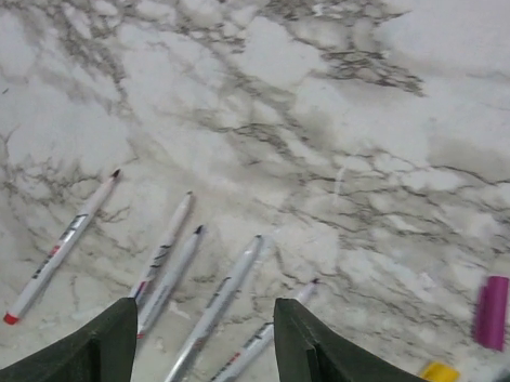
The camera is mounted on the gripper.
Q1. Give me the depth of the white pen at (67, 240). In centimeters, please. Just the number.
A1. 29.8

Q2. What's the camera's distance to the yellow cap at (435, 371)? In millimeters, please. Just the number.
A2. 243

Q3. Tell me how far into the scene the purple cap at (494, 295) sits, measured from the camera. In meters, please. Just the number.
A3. 0.239

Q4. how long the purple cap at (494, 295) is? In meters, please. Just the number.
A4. 0.040

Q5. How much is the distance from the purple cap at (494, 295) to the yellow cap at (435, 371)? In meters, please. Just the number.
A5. 0.054

